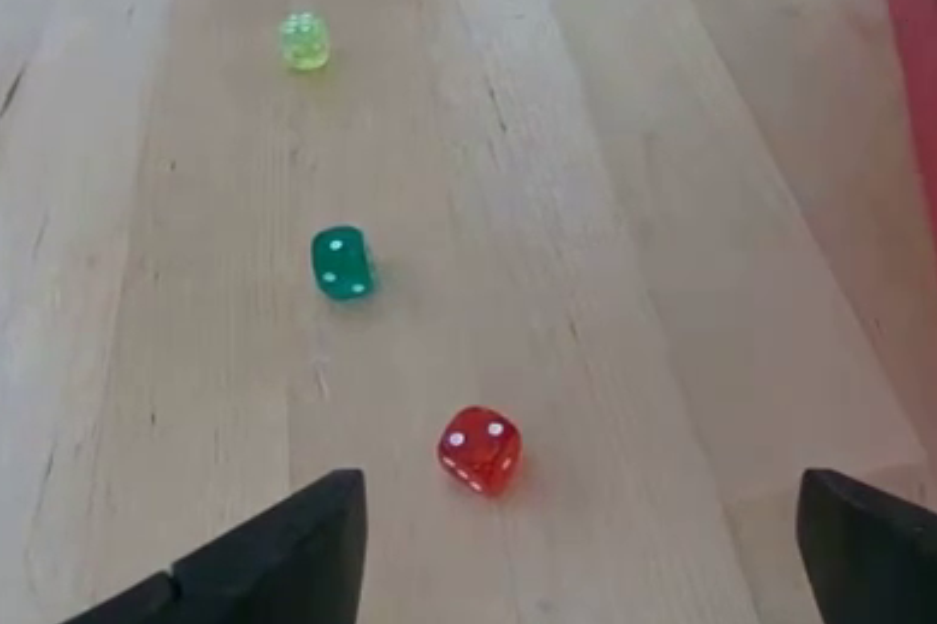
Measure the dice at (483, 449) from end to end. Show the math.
Real size ≈ 1.7 cm
Endpoints: (445, 427), (514, 468)
Size in the image = √((514 - 445)² + (468 - 427)²) = 80 px
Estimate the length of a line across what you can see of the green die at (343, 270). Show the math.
Real size ≈ 1.8 cm
Endpoints: (333, 227), (350, 297)
Size in the image = √((350 - 333)² + (297 - 227)²) = 72 px
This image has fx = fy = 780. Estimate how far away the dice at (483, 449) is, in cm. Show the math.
Distance from the camera = focal length · real size / size in the image = 780 · 1.7 / 80 = 16.6 cm
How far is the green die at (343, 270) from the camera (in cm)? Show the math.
Distance from the camera = focal length · real size / size in the image = 780 · 1.8 / 72 = 19.5 cm
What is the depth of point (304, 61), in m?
0.261
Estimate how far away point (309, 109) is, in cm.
25.0
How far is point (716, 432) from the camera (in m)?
0.175
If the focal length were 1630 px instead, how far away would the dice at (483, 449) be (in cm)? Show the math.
Distance from the camera = focal length · real size / size in the image = 1630 · 1.7 / 80 = 34.6 cm
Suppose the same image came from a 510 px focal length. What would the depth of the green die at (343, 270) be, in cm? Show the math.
Distance from the camera = focal length · real size / size in the image = 510 · 1.8 / 72 = 12.8 cm
